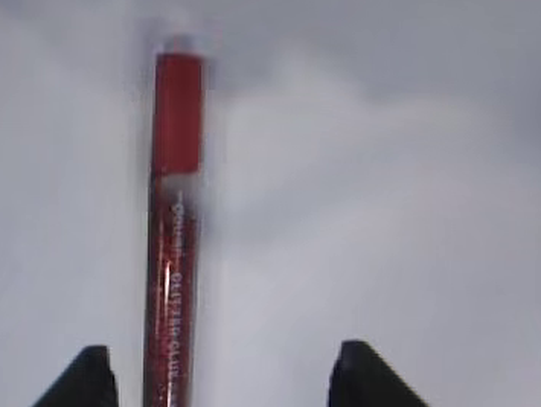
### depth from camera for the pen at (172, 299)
21.7cm

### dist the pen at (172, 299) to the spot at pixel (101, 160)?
4.7cm

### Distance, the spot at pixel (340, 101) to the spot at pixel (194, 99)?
4.1cm

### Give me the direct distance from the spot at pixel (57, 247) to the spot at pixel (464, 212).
12.3cm

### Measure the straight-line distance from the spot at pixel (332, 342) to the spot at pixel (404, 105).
7.4cm

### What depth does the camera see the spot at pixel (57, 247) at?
23.1cm

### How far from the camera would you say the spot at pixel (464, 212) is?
21.7cm

